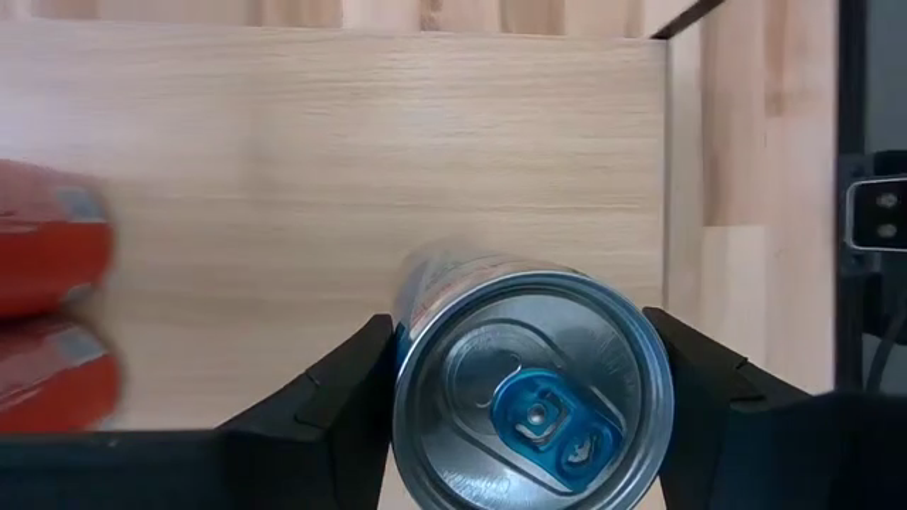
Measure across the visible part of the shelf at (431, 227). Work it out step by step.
Physical size ≈ 26.8 cm
Endpoints: (119, 224), (660, 230)
Size in pixels = √((660 − 119)² + (230 − 224)²) = 541 px
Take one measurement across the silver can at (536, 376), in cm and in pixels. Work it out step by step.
Physical size ≈ 4.7 cm
Endpoints: (398, 376), (669, 376)
Size in pixels = 669 − 398 = 271 px
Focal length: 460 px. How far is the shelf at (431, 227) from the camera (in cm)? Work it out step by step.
Distance from the camera = focal length × physical size / size in pixels = 460 × 26.8 / 541 = 22.8 cm
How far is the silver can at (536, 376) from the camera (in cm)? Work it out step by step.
Distance from the camera = focal length × physical size / size in pixels = 460 × 4.7 / 271 = 8.0 cm
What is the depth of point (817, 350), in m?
0.30
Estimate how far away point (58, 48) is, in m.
0.21
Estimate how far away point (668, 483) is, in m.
0.08
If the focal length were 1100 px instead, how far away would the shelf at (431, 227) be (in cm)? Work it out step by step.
Distance from the camera = focal length × physical size / size in pixels = 1100 × 26.8 / 541 = 54.5 cm
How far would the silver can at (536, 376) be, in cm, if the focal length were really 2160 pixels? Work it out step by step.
Distance from the camera = focal length × physical size / size in pixels = 2160 × 4.7 / 271 = 37.5 cm
